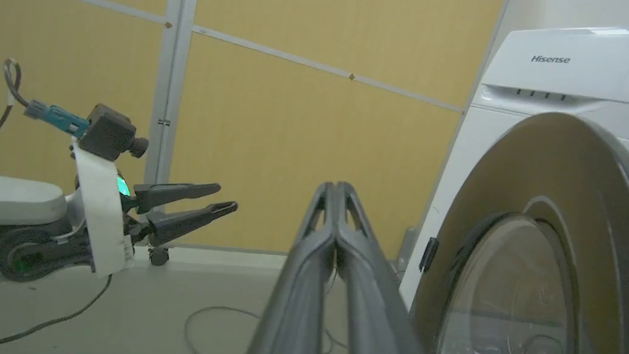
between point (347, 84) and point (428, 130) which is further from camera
Point (428, 130).
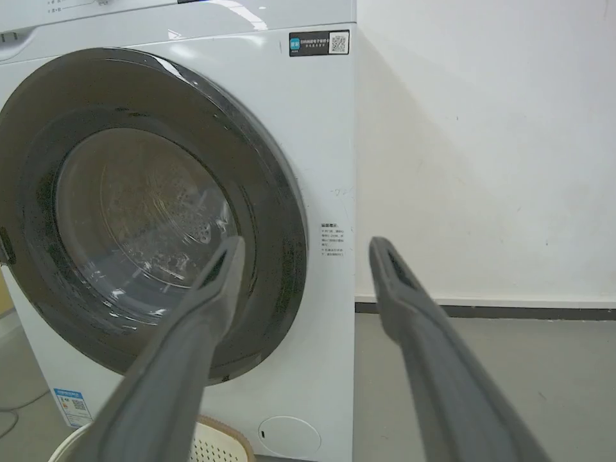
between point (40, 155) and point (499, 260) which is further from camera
Point (499, 260).
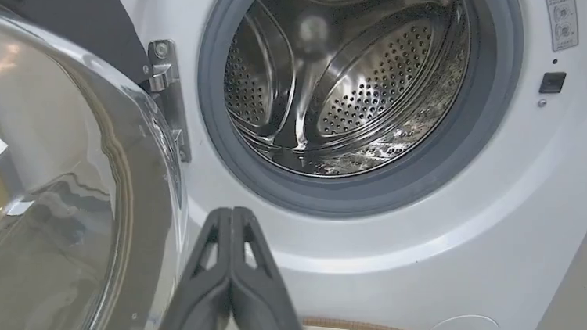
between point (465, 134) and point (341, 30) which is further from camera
Point (341, 30).
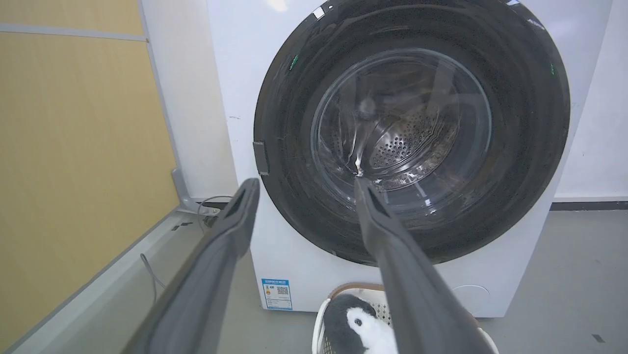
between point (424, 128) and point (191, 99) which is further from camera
Point (191, 99).
